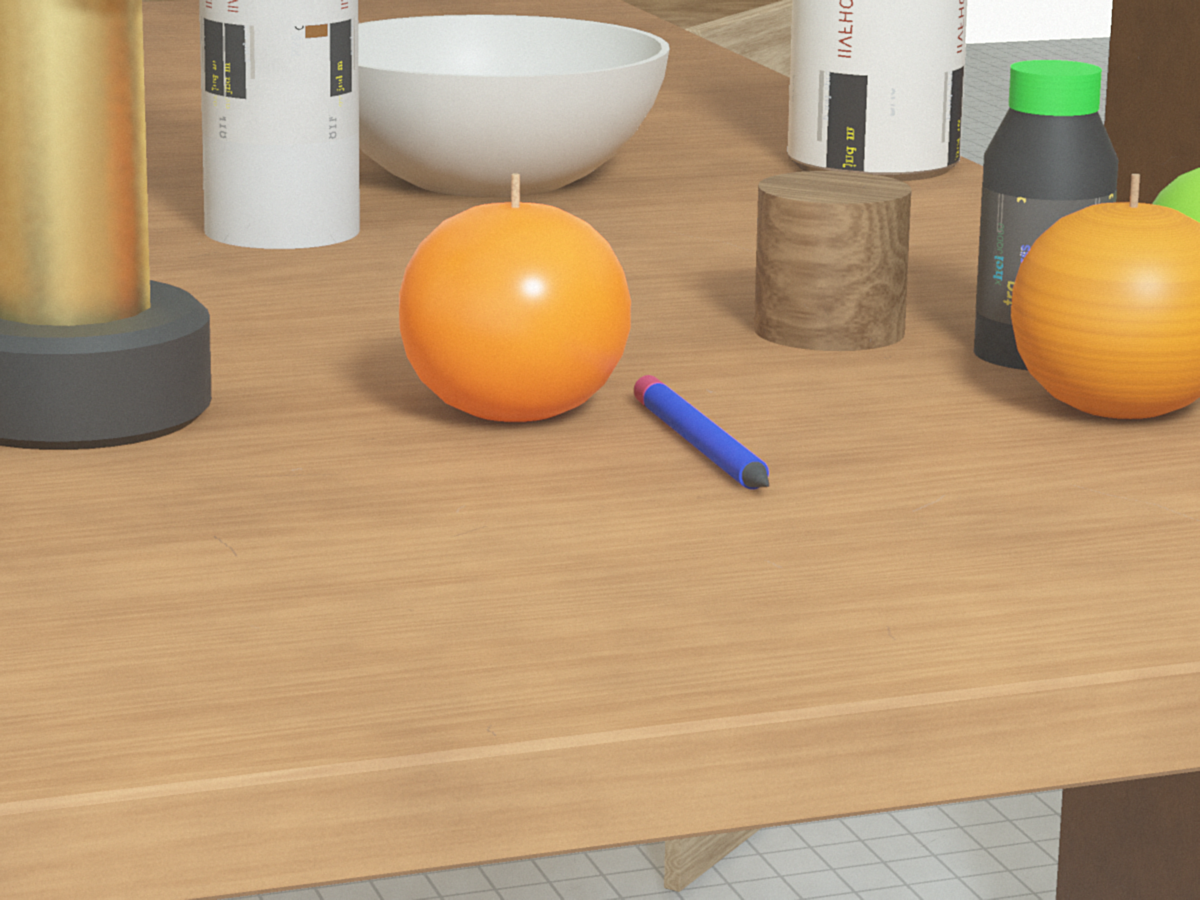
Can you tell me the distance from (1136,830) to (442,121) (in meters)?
0.957

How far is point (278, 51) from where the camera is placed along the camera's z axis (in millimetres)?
1179

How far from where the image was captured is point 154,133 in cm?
140.7

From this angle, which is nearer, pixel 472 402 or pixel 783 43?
pixel 472 402

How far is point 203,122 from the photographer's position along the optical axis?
1208mm

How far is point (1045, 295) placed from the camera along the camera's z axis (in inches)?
38.41

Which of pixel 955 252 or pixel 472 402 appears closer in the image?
pixel 472 402

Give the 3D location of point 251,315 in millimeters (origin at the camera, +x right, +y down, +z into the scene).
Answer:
(-122, -47, 1105)

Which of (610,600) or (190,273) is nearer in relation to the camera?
(610,600)

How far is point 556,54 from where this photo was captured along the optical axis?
1.371 m

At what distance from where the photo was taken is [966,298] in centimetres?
114.4

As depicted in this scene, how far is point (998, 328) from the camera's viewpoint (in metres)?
1.054

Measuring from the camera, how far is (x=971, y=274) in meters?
1.179

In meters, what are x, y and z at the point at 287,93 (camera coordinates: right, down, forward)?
(-0.117, -0.133, 1.184)

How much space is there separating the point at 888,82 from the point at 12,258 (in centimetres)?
48.0

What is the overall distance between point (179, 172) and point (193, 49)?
0.979 ft

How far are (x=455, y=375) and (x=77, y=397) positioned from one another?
11.3 cm
